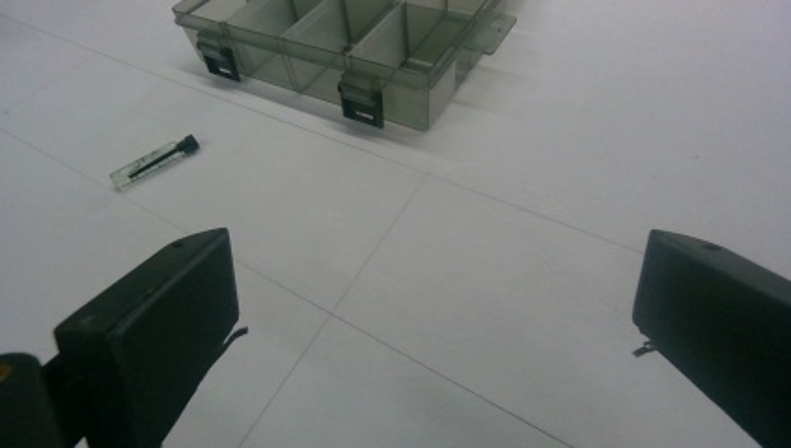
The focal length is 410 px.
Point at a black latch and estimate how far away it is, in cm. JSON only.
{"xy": [359, 86], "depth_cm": 22.7}
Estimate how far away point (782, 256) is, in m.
0.18
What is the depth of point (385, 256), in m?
0.20
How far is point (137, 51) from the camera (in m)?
0.33
